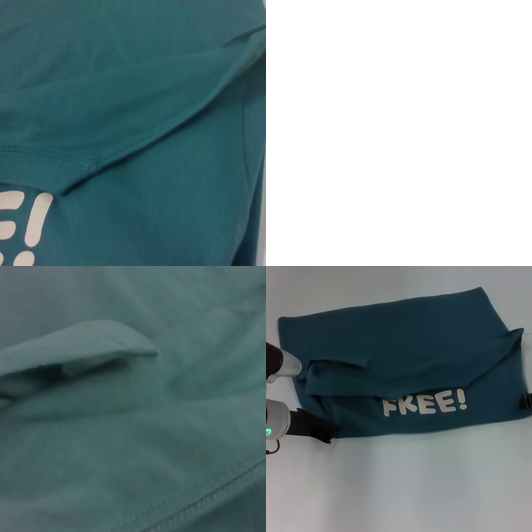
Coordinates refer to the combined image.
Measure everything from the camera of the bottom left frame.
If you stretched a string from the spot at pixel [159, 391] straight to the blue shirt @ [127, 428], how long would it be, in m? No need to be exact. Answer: 0.03m
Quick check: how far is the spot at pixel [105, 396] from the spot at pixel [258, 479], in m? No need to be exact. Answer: 0.08m
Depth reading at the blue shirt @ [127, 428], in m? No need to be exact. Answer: 0.25m
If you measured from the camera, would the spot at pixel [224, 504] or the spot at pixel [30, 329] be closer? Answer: The spot at pixel [224, 504]
